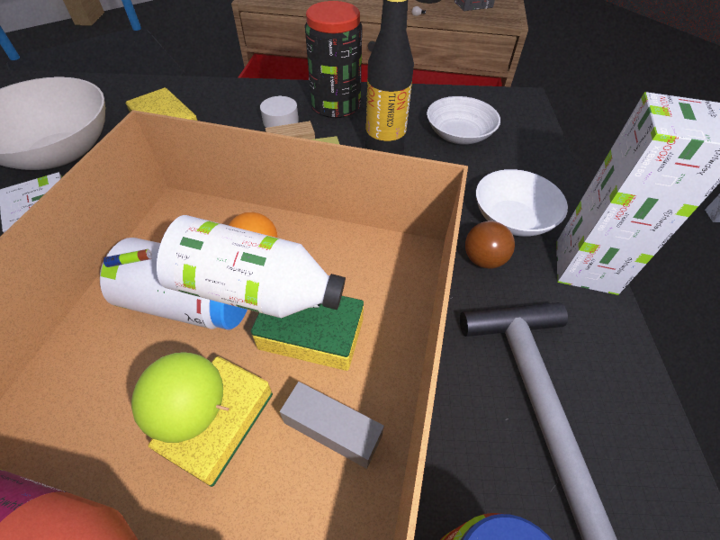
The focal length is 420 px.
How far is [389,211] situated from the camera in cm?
52.2

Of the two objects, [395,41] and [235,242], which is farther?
[395,41]

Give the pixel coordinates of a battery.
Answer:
(127, 257)

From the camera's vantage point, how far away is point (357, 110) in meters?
0.721

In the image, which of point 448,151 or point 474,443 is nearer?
point 474,443

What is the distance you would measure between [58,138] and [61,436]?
49.2 cm

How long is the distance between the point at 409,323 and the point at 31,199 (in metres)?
0.507

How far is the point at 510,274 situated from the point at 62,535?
18.39 inches

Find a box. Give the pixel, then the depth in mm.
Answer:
(642, 192), 382 mm

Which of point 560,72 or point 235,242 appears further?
point 560,72

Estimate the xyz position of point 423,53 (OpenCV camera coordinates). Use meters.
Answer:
(0.187, -0.637, 1.230)

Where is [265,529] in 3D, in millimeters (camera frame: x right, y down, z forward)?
(-78, 213, 342)

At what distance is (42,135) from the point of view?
25.83 inches

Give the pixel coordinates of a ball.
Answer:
(490,245)

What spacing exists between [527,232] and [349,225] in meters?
0.222

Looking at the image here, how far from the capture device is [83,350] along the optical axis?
437 mm

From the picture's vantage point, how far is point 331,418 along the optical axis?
1.200 ft

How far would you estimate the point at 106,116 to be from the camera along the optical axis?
2.293 feet

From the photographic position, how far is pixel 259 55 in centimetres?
136.0

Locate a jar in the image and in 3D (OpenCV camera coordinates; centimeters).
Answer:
(334, 58), at (-3.8, -31.4, 62.0)

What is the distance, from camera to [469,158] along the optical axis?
64.5 centimetres
